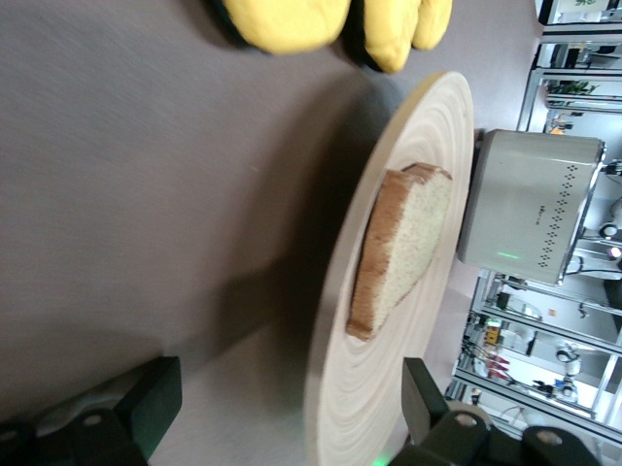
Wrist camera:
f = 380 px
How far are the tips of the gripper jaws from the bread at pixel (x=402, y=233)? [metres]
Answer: 0.085 m.
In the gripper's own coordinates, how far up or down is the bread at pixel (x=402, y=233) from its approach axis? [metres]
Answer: Up: 0.062 m.
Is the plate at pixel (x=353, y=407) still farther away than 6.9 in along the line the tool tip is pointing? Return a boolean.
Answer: False
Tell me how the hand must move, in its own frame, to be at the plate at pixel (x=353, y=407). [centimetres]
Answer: Right: 3.7 cm / down: 6.1 cm / forward: 8.5 cm.
